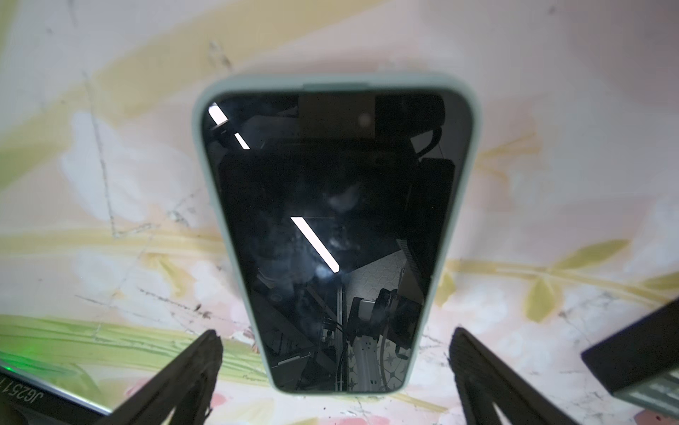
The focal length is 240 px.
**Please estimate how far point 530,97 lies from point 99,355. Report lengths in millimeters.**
227 mm.

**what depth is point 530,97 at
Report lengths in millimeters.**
67 mm.

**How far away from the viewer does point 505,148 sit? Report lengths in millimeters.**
74 mm.

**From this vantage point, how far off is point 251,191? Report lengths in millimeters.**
79 mm.

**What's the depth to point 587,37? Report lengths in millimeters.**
60 mm.

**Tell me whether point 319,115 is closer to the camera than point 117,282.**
Yes.

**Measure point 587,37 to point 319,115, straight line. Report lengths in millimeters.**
70 mm.

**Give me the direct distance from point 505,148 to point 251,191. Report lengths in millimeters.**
82 mm.

